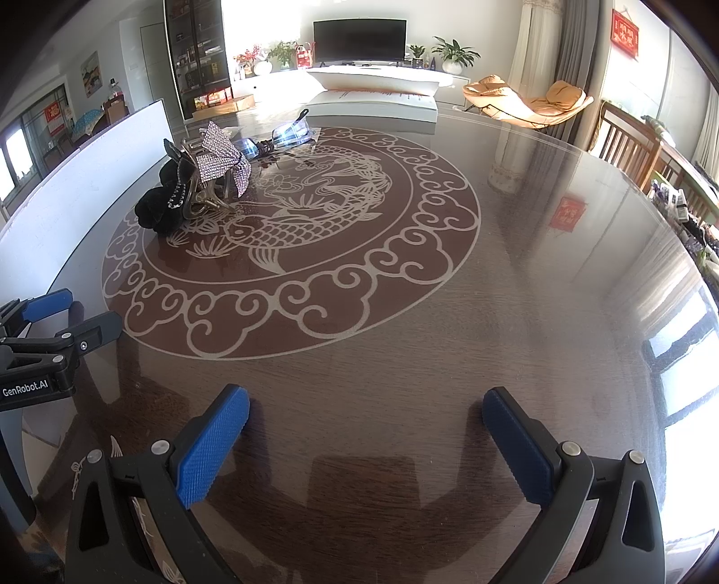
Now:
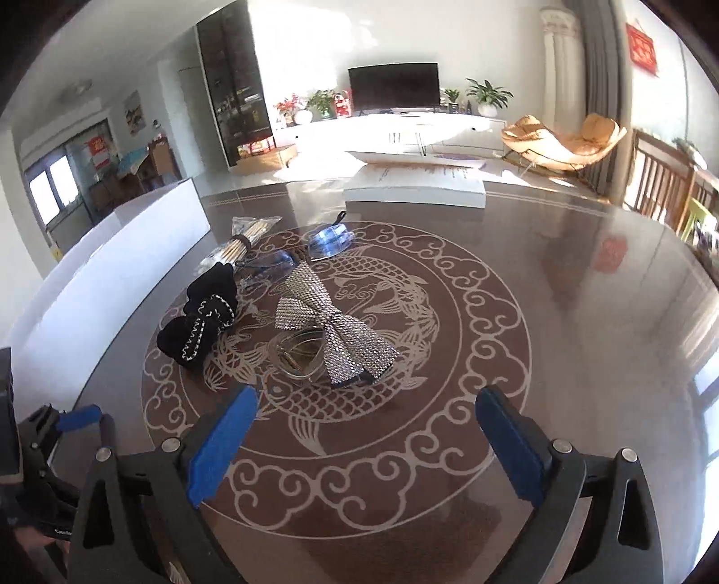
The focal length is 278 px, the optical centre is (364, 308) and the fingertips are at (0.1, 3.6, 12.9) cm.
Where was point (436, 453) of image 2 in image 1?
[396, 266]
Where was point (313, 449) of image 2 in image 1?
[273, 269]
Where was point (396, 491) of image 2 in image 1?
[358, 298]
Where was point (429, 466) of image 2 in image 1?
[390, 275]
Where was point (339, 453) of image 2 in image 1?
[298, 269]
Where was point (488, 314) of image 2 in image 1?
[437, 179]
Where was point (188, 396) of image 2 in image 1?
[149, 258]
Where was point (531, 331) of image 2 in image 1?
[478, 194]
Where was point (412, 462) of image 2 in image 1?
[372, 272]
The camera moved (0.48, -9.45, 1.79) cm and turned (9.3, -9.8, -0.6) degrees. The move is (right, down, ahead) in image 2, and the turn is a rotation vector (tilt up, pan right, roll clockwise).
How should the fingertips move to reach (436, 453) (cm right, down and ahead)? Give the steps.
In image 1: (396, 266)
Lens distortion: too large to triangulate
Estimated depth ~ 16.1 cm
Right of the camera ~ 4.8 cm
Down from the camera ~ 9.6 cm
From the fingertips = (right, down, depth) - fingertips = (4.8, 9.6, 16.1) - (0.1, 3.6, 12.9) = (4.7, 6.0, 3.2) cm
Between the fingers? no
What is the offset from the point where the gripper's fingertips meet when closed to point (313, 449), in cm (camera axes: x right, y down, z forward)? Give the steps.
In image 1: (273, 269)
Lens distortion: too large to triangulate
Estimated depth ~ 17.4 cm
Right of the camera ~ -3.5 cm
Down from the camera ~ 9.8 cm
From the fingertips = (right, down, depth) - fingertips = (-3.5, 9.8, 17.4) - (0.1, 3.6, 12.9) = (-3.6, 6.2, 4.5) cm
Between the fingers? no
